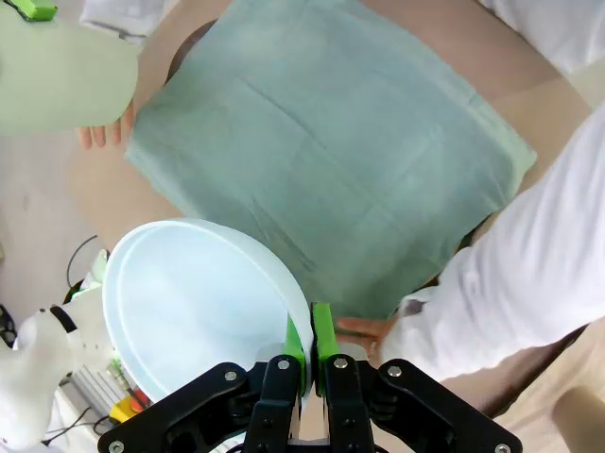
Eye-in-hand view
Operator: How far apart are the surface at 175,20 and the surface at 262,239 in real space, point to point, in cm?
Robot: 34.9
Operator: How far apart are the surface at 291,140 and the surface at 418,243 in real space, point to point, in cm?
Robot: 18.4
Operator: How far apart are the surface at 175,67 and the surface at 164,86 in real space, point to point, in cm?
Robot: 3.6
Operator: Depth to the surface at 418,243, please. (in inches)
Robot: 14.3
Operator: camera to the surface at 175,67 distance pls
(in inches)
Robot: 15.3
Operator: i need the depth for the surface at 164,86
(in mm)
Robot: 410
